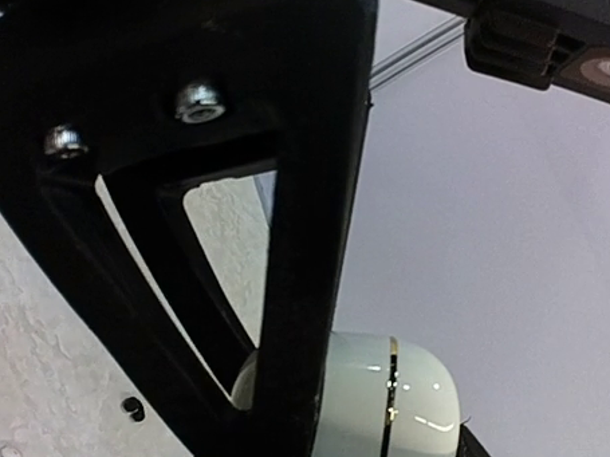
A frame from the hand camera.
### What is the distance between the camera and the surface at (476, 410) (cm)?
About 62.7 centimeters.

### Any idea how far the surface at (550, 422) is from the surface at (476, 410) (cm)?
About 11.7 centimeters.

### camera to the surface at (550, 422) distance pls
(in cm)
About 56.3 centimeters.

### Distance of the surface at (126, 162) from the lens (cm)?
About 6.3 centimeters.

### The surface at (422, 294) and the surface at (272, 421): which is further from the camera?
The surface at (422, 294).

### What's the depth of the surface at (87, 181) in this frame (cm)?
About 6.4 centimeters.

